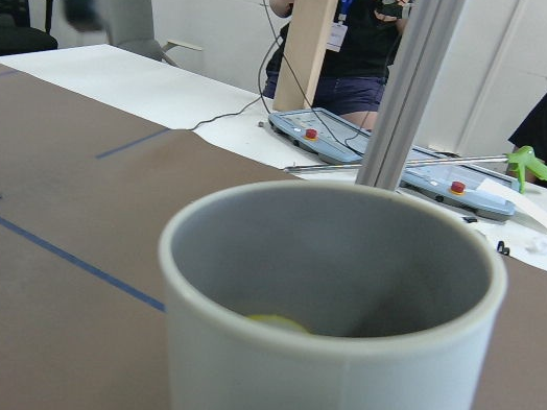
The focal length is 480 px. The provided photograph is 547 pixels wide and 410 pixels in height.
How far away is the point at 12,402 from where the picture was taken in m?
0.36

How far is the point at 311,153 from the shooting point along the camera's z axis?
3.897 feet

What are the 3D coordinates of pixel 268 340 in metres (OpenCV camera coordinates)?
(-0.001, 0.039, 0.138)

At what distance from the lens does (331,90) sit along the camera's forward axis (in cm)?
160.0

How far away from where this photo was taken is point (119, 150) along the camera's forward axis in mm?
773

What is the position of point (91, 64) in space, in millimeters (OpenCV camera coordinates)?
(-562, -435, 1464)

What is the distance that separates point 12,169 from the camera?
0.66m

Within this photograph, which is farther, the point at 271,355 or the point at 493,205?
the point at 493,205

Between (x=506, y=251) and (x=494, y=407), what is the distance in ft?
1.20

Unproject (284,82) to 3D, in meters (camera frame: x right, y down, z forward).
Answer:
(0.031, -0.353, 1.394)

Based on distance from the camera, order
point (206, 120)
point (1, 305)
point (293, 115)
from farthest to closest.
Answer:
point (293, 115), point (206, 120), point (1, 305)

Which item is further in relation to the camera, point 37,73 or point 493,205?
point 37,73

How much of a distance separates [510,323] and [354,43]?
1.21 m

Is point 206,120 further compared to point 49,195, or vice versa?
point 206,120

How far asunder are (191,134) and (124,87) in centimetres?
57.0

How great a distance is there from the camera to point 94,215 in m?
0.60

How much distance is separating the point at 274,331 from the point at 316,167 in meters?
0.91

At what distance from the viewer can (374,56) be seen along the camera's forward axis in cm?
160.9

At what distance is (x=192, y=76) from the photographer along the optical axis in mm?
1574

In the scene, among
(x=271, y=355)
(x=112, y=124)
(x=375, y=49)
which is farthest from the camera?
(x=375, y=49)

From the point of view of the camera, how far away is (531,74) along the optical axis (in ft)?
7.46

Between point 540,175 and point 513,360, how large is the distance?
844 mm

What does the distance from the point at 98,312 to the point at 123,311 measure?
0.02 m
